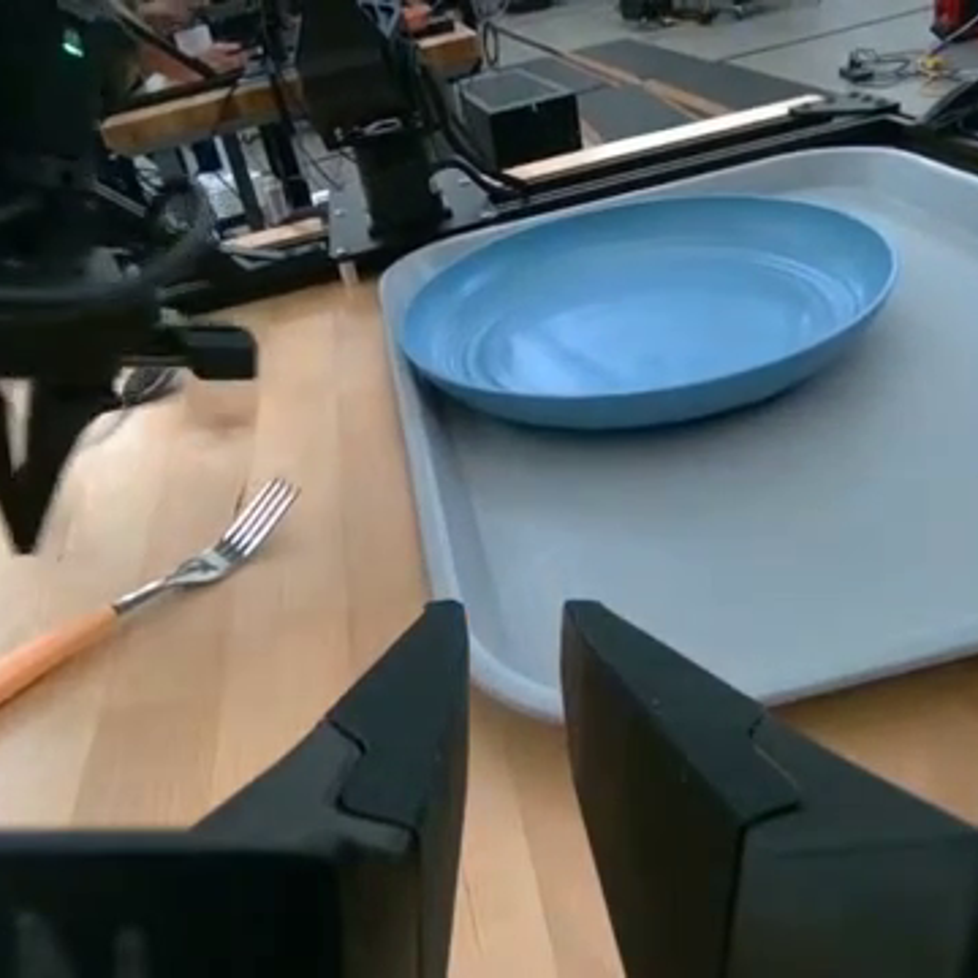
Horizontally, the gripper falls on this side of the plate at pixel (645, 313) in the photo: left
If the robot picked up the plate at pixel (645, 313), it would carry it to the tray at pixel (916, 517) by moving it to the right in the frame.
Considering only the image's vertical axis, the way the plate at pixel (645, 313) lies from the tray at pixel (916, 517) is up.
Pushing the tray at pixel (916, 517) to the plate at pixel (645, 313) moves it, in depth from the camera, farther
